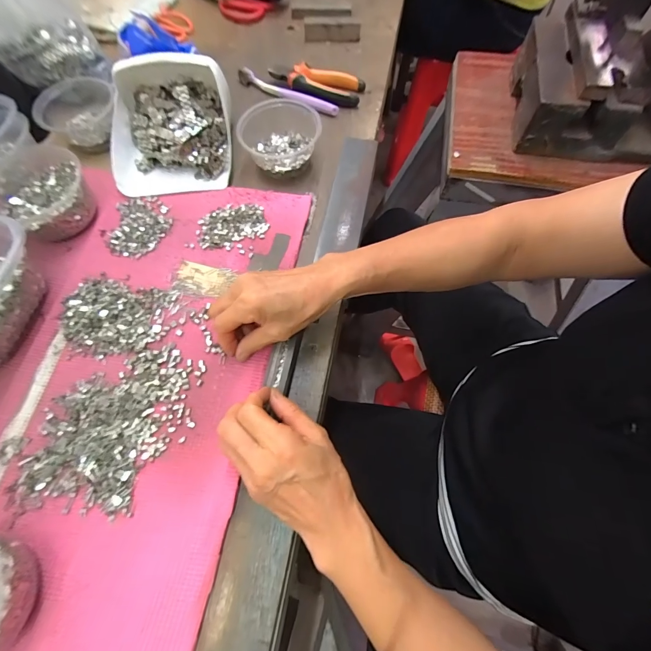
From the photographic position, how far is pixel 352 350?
3.517 feet

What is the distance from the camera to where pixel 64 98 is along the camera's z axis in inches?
20.25

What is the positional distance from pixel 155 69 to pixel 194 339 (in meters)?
0.380

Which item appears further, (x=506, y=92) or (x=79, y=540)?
(x=506, y=92)

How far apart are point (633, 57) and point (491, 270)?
0.360 metres

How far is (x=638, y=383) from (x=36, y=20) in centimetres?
78.3

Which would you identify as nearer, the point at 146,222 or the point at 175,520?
the point at 175,520

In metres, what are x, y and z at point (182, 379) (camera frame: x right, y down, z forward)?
(-0.148, 0.055, 0.343)

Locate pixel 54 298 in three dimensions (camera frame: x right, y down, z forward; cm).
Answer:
(-31.2, -3.1, 38.3)

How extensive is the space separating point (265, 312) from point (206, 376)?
10.9 centimetres

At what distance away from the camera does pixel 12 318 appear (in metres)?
0.341

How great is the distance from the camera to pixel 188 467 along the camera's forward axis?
1.023ft

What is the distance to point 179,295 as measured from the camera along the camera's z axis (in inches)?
15.03

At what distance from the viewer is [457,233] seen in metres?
0.330

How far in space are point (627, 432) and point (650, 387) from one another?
0.098ft

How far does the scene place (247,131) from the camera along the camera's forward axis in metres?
0.458

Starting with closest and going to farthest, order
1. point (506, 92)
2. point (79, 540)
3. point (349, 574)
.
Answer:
point (349, 574)
point (79, 540)
point (506, 92)

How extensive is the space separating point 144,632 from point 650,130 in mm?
823

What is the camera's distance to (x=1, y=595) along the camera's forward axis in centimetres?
24.2

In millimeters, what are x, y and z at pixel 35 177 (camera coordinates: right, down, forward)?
(-363, -186, 417)

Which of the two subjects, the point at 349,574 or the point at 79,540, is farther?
the point at 79,540

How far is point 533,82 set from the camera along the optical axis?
486 mm

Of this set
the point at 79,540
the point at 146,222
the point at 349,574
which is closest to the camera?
the point at 349,574
